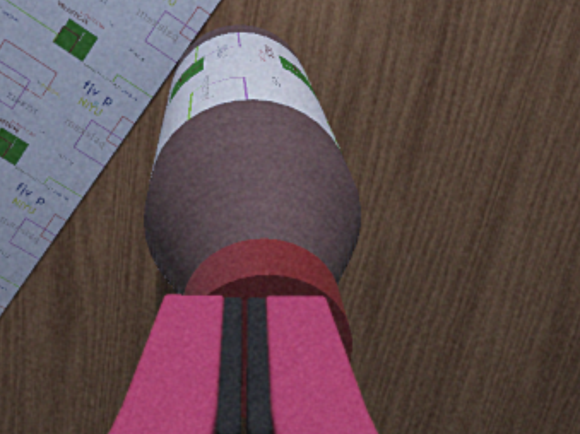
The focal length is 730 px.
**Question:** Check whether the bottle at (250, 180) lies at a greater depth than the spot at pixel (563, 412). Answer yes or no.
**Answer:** No.

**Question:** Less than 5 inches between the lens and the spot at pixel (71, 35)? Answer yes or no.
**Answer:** No.

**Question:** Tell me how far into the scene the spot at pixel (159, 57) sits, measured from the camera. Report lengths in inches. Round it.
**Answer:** 10

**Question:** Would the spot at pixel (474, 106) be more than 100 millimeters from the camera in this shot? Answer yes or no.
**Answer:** Yes.

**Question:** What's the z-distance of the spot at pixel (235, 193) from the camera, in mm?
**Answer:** 145

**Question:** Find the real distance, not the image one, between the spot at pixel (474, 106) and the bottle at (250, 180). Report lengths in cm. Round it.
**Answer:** 16

